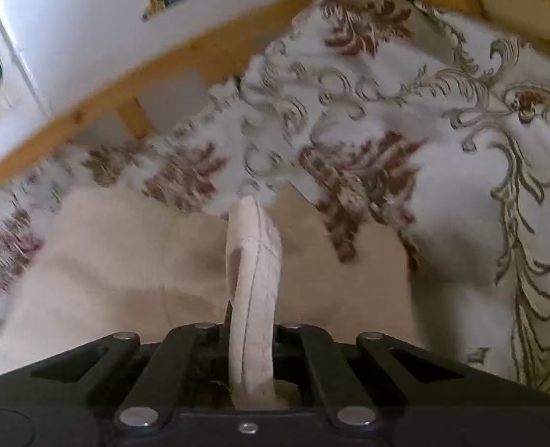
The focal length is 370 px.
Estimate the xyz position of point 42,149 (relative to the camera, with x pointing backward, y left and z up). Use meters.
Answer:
(-0.704, 0.520, 0.167)

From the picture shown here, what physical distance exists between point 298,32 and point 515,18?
33.9cm

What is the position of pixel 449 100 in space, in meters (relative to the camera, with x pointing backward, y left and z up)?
(-0.310, -0.167, 0.115)

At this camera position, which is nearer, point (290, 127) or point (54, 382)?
point (54, 382)

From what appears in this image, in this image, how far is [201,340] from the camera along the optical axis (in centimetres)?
9.2

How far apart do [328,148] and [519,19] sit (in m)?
0.261

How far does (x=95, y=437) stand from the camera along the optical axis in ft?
0.151

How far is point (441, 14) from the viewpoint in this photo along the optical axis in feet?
1.250

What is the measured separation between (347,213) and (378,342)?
20.6 centimetres

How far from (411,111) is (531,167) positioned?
7.84 inches

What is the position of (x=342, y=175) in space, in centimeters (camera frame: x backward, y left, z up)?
(-30.2, -5.6, 3.9)

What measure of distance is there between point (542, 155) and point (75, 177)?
75.3 centimetres

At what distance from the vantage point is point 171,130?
2.279 ft

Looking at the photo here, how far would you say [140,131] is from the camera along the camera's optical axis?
718 mm

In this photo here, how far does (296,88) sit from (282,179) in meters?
0.133

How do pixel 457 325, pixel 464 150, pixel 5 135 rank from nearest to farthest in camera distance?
1. pixel 457 325
2. pixel 464 150
3. pixel 5 135

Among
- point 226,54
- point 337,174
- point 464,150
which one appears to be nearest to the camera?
point 464,150

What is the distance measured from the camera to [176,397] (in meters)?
0.061

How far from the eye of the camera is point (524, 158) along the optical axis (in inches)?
6.33

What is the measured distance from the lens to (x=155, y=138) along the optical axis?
26.92 inches

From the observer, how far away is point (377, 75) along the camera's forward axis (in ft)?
1.317

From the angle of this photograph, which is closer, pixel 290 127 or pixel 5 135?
pixel 290 127

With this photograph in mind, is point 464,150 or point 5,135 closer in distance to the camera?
point 464,150
